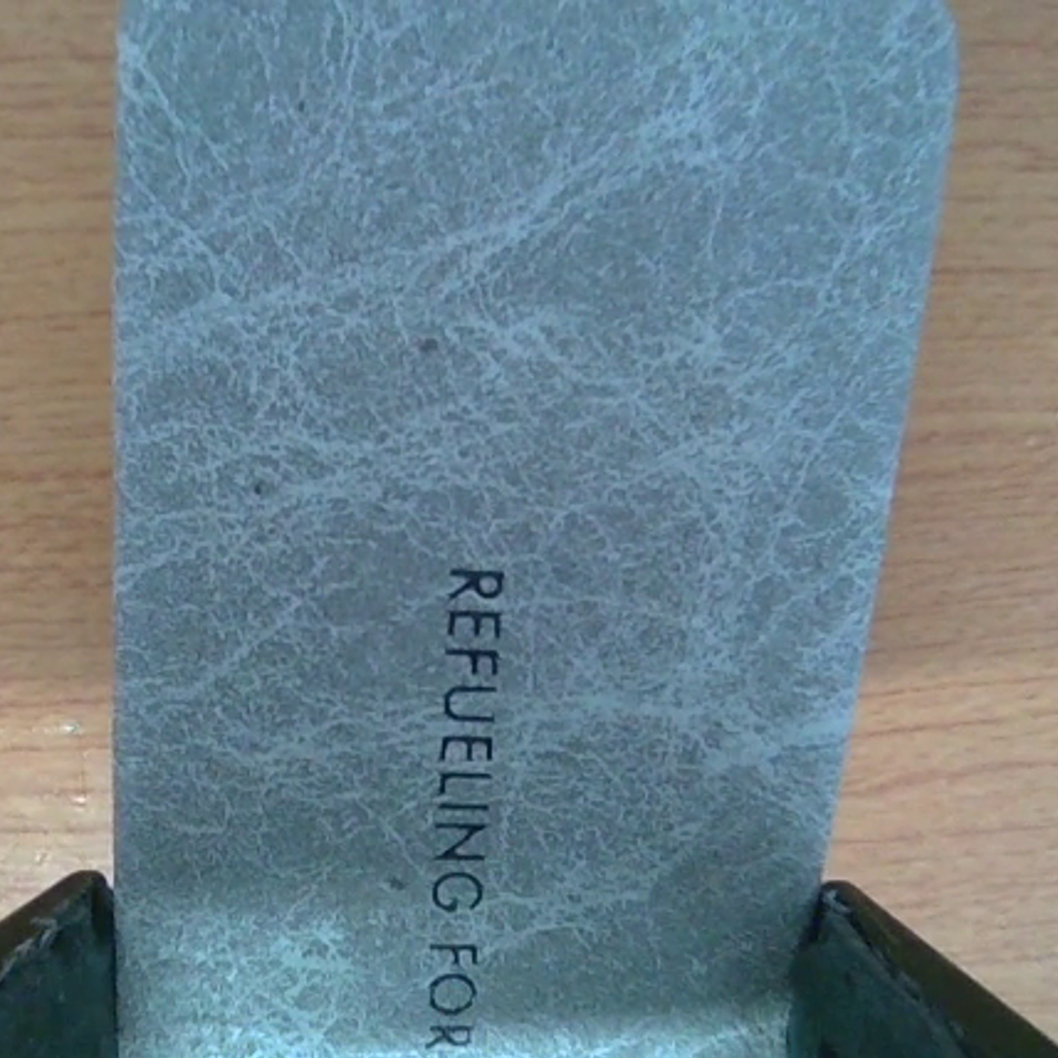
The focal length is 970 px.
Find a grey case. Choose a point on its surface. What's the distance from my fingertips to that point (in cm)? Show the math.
Where the fingertips would meet: at (459, 918), depth ≈ 9.6 cm
Grey case: at (520, 302), depth ≈ 7.3 cm
Ahead = object depth - fingertip depth = 7.3 - 9.6 = -2.3 cm
Right of the fingertips ≈ 0.4 cm
Down from the fingertips ≈ -5.4 cm
Total distance = √(ahead² + right² + down²) = √((-2.3)² + 0.4² + (-5.4)²) = 5.9 cm
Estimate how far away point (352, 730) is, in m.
0.080
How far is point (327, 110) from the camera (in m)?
0.069
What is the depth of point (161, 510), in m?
0.075
